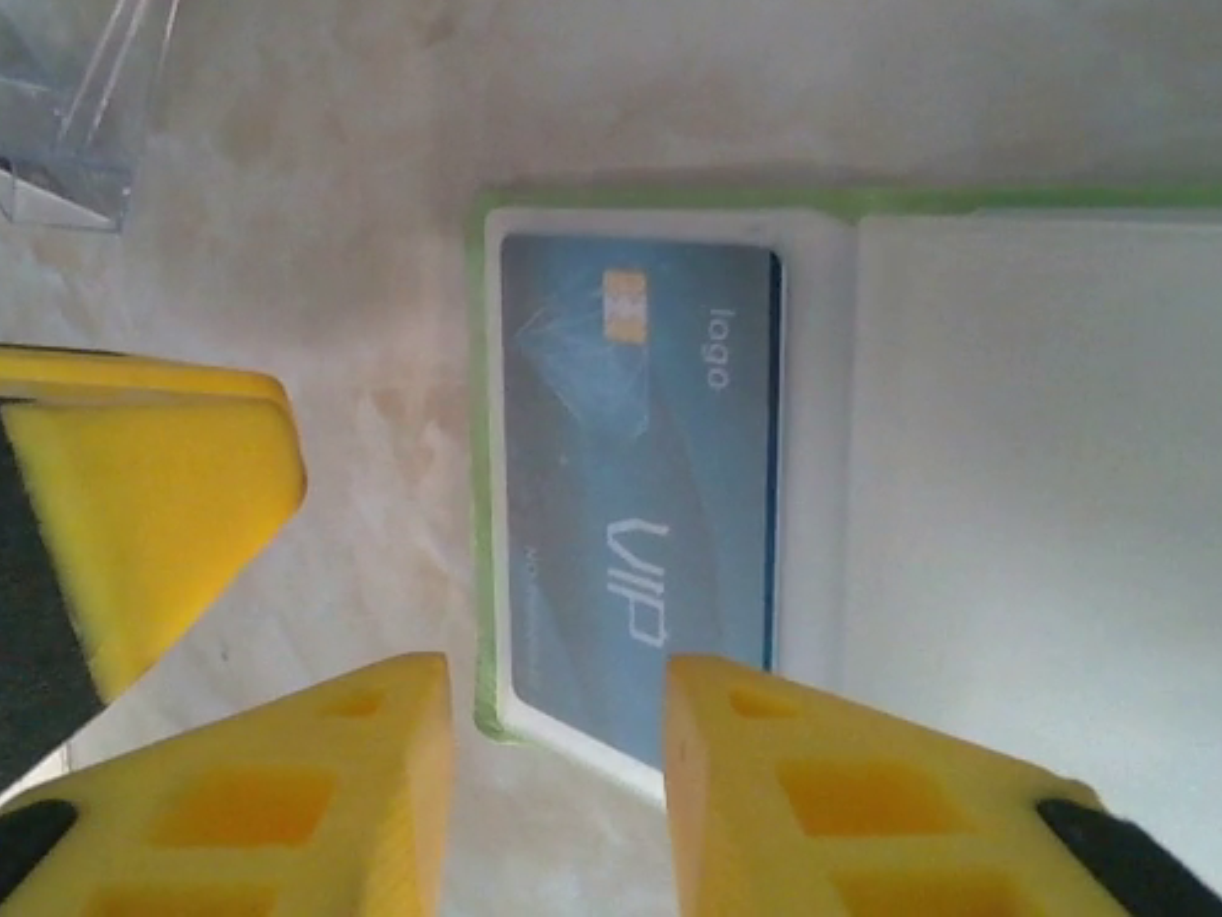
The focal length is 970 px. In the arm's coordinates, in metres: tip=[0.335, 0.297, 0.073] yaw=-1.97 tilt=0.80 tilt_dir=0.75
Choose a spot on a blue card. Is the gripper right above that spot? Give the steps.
Blue card: at (642, 352)
Going straight down, the gripper lands at: (822, 554)
Offset right in the image ≈ -0.032 m
Offset up in the image ≈ 0.024 m
Image right, in the arm's axes = (cos(yaw), sin(yaw)) = (cos(-1.97), sin(-1.97)) = (-0.389, -0.921)
Image up, in the arm's axes = (-sin(yaw), cos(yaw)) = (0.921, -0.389)
Move = offset right · image right + offset up · image up = -0.032 · (-0.389, -0.921) + 0.024 · (0.921, -0.389) = (0.035, 0.020) m
New position = tip + move = (0.335, 0.297) + (0.035, 0.020) = (0.370, 0.317) m
Distance to move = √(0.035² + 0.020²) = 0.040 m
Lined up (within 0.02 m)? 0.040 ≥ 0.02, so no
